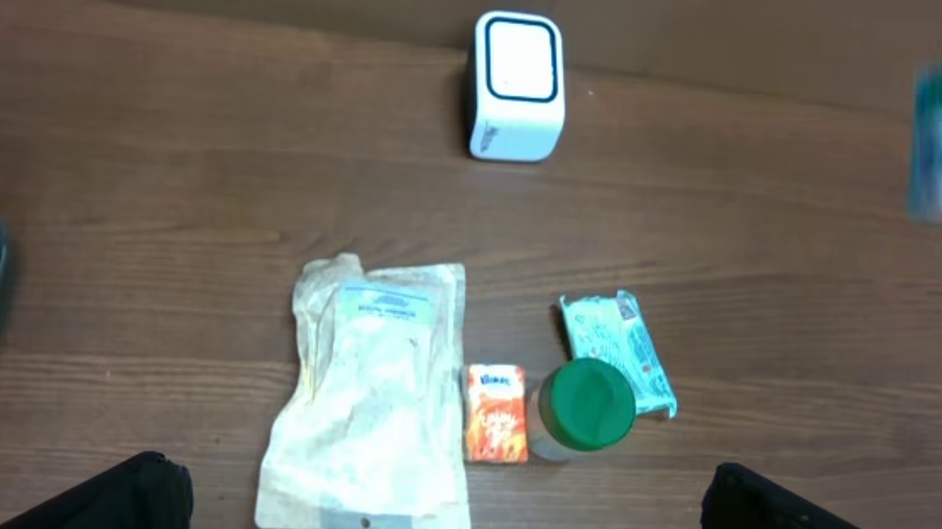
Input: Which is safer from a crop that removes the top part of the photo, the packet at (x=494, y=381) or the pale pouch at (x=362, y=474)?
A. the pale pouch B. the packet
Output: A
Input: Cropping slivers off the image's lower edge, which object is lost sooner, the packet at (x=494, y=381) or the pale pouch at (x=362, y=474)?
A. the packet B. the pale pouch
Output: B
